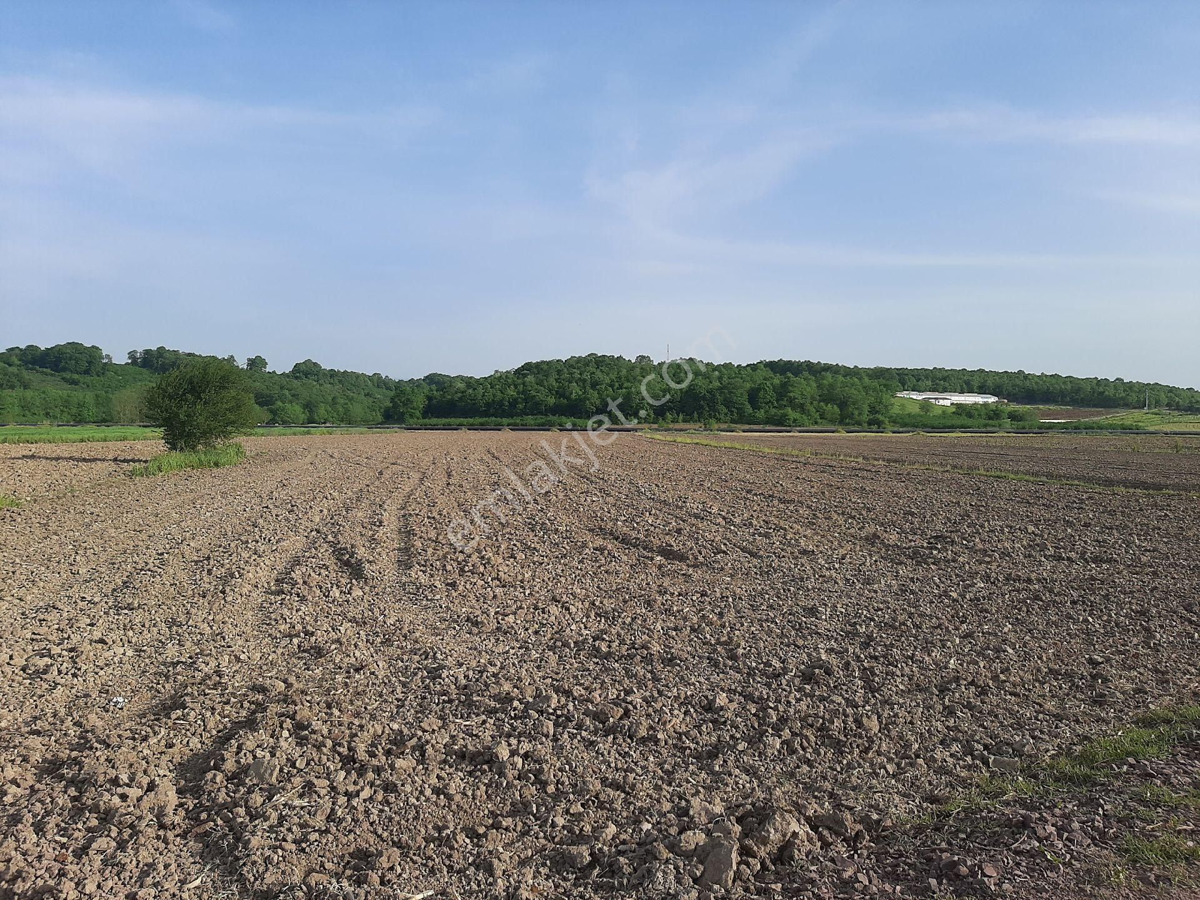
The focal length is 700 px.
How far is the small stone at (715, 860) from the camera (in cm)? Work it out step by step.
Opposite edges: (723, 838), (715, 884)
Physical size ≈ 23.5 cm
Size in pixels = √((723 − 715)² + (884 − 838)²) = 47 px
Distance from the camera = focal length × physical size ÷ size in pixels = 700 × 23.5 ÷ 47 = 350.0 cm
